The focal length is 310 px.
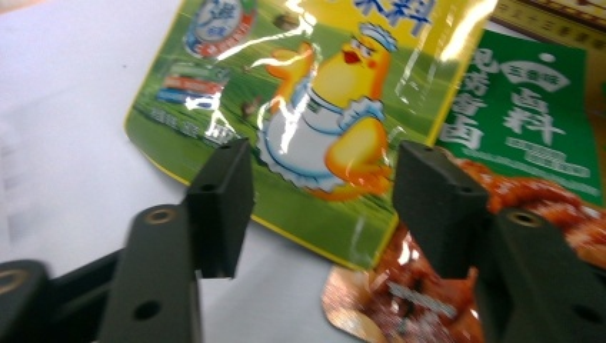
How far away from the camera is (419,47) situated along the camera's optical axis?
156 mm

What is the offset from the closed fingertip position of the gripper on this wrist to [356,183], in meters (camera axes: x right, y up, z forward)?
(0.015, -0.004, 0.032)

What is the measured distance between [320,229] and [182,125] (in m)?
0.087

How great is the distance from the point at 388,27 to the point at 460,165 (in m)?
0.079

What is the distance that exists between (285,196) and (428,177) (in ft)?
0.227

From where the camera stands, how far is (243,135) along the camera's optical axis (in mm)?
151

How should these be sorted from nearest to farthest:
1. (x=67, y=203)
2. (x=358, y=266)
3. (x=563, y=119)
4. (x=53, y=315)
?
(x=53, y=315)
(x=358, y=266)
(x=67, y=203)
(x=563, y=119)

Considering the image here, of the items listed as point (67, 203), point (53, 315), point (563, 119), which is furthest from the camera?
point (563, 119)

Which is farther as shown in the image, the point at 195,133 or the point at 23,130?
the point at 23,130

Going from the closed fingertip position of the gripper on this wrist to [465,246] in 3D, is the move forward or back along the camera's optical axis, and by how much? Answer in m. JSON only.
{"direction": "back", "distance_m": 0.034}

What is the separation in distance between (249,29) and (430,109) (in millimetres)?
103

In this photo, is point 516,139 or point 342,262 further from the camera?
point 516,139

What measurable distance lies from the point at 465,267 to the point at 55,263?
16.1 centimetres

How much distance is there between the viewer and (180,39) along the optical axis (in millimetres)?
172

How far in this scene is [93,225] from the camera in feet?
0.479

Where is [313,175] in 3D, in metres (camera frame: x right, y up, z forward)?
(0.005, -0.002, 0.144)

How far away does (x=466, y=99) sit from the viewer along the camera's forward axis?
190 mm

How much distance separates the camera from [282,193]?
140 mm

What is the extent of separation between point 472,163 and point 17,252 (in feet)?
0.714

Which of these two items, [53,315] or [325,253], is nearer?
[53,315]

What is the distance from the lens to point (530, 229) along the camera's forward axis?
6.7 centimetres

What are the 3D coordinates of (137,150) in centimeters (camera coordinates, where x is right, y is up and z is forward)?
(-9.2, 1.2, 17.3)

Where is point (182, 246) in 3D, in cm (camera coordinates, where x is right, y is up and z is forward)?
(-2.5, -1.6, 6.4)

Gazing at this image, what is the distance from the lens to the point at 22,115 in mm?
186

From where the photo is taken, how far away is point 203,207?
3.03 inches

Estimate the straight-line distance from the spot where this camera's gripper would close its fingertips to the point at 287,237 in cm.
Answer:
4.1

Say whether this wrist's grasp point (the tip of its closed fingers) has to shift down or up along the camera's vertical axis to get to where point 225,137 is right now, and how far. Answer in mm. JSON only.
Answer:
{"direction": "up", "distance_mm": 18}
